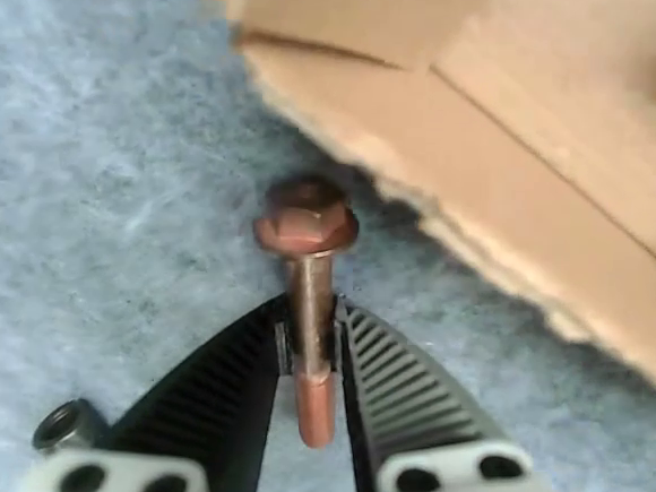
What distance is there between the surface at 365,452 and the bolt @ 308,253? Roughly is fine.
35 millimeters
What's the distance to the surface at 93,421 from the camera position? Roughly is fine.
146 millimeters
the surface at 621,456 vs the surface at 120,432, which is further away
the surface at 621,456
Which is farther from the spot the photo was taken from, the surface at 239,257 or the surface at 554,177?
the surface at 239,257
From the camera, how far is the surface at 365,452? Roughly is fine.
83 millimeters
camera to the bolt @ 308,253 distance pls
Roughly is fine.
95 millimeters
